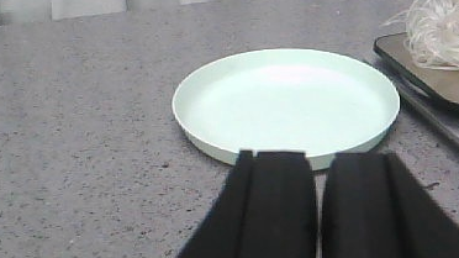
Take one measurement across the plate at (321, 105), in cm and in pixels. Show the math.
Real span ≈ 18.0 cm
Edge pixels: (173, 99), (396, 115)
Span in the image = √((396 - 173)² + (115 - 99)²) = 224 px
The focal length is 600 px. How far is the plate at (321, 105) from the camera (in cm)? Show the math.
Distance from the camera = focal length · real span / span in the image = 600 · 18.0 / 224 = 48.2 cm
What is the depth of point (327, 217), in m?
0.100
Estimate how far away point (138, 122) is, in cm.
49.4
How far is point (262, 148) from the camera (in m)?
0.450
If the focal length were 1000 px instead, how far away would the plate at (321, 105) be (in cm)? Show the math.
Distance from the camera = focal length · real span / span in the image = 1000 · 18.0 / 224 = 80.4 cm
